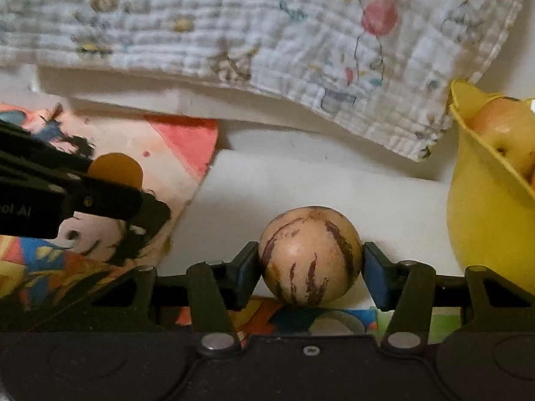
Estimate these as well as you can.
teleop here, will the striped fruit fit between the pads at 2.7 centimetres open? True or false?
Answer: False
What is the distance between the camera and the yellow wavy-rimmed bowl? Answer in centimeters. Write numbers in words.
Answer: Thirteen centimetres
